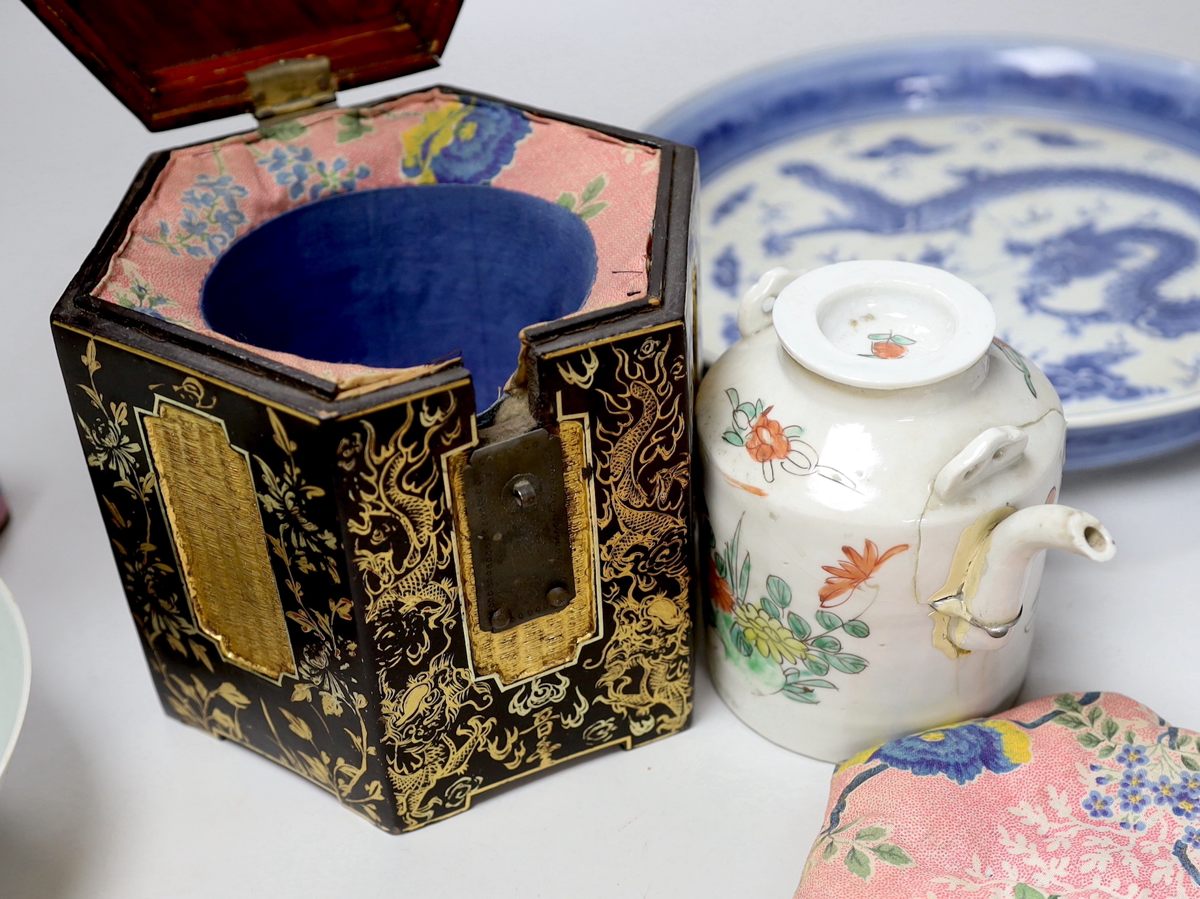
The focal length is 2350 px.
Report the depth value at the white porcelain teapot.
Approximately 63.2 centimetres.

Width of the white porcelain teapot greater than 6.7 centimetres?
Yes.

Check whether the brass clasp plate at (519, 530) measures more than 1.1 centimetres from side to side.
Yes.

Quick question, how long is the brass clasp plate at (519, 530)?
Approximately 5.0 centimetres.

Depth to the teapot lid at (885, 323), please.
Approximately 65.6 centimetres.

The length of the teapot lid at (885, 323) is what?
Approximately 6.2 centimetres.

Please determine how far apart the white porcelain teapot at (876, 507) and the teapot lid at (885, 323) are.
Approximately 5.6 centimetres.

